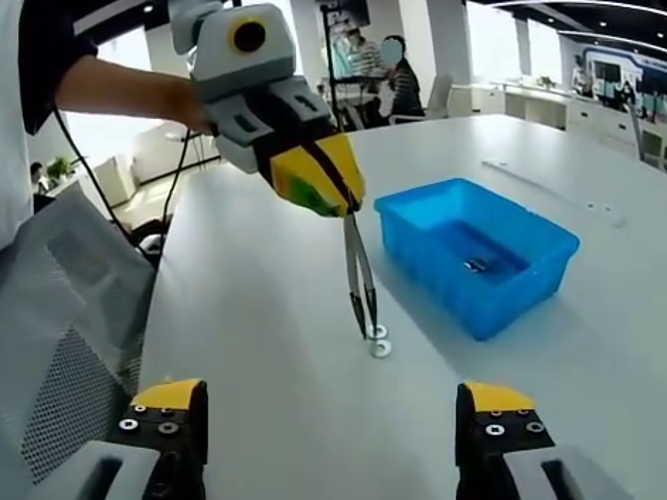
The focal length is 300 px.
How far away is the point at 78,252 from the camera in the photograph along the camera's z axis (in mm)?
237

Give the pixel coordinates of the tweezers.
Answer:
[361, 276]

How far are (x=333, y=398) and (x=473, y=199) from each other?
0.826ft

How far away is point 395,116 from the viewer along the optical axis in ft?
6.91

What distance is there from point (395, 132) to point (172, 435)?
84.7cm

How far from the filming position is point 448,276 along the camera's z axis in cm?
21.0

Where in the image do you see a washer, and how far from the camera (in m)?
[378,347], 0.205 m

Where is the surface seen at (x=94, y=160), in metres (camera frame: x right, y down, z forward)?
(-3.351, -1.254, 3.064)

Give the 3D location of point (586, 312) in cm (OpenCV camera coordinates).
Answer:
(21.7, 5.3, 18.4)

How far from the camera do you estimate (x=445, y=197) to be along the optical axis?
1.034 feet

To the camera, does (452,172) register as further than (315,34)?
No

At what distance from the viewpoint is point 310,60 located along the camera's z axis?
362.9 cm

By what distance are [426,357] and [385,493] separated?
0.322 ft

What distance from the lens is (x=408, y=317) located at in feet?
0.74

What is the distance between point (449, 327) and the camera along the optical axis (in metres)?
0.21

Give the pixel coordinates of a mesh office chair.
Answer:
(36,371)

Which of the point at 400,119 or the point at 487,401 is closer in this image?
the point at 487,401

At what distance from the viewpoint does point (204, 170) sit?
2.444 ft

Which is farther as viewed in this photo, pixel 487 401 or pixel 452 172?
pixel 452 172

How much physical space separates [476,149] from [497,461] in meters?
0.64

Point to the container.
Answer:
[534, 276]
